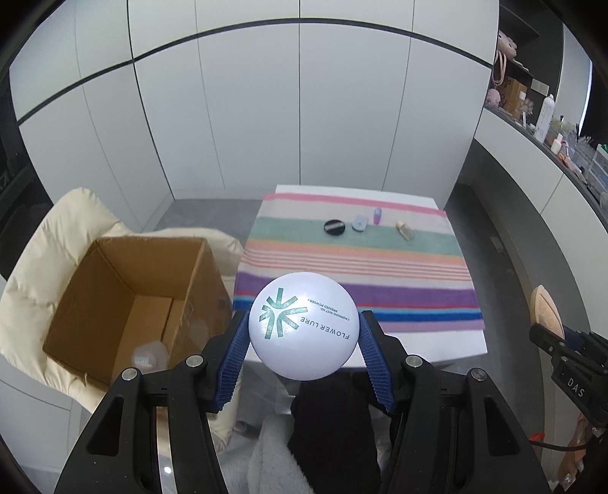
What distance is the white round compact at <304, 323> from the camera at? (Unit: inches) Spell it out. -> four inches
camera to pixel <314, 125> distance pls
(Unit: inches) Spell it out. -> thirty-nine inches
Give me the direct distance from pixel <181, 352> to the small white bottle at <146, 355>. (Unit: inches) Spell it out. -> nine inches
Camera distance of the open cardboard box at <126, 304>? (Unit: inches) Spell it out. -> eighteen inches
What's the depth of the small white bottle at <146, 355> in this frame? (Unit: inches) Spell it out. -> fifteen inches
